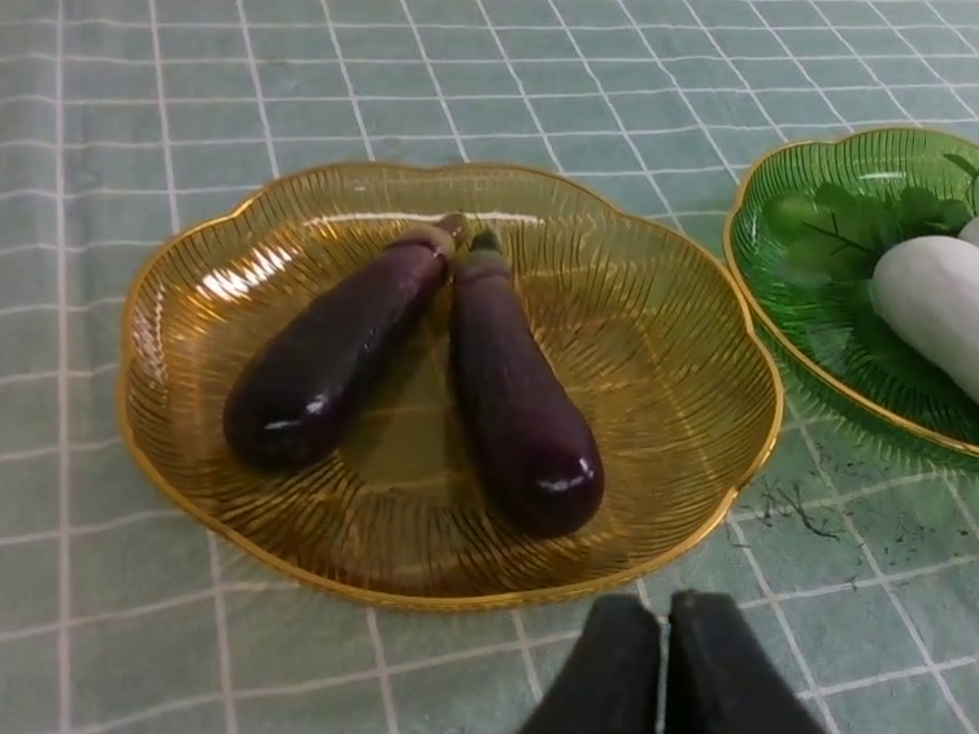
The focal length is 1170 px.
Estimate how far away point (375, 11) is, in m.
0.693
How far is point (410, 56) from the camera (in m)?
0.665
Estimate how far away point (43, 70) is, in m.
0.584
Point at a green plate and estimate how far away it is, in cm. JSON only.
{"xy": [836, 196], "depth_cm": 58.9}
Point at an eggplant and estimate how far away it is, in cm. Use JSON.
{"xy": [310, 376], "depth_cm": 41.7}
